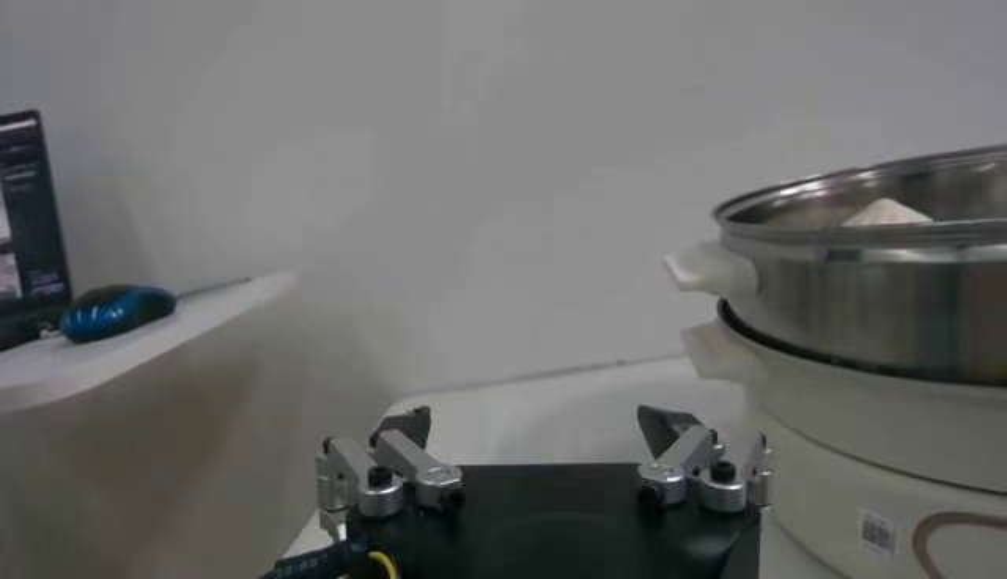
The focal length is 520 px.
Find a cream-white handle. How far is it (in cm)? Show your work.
Pixel: (711, 269)
Edges: (669, 269), (754, 269)
Size in the image = 754 − 669 = 85 px
True size ≈ 5.3 cm
Depth = focal length × true size ÷ size in the image = 520 × 5.3 ÷ 85 = 32.4 cm
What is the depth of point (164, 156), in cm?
67.9
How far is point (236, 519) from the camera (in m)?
0.818
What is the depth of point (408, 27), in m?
0.611
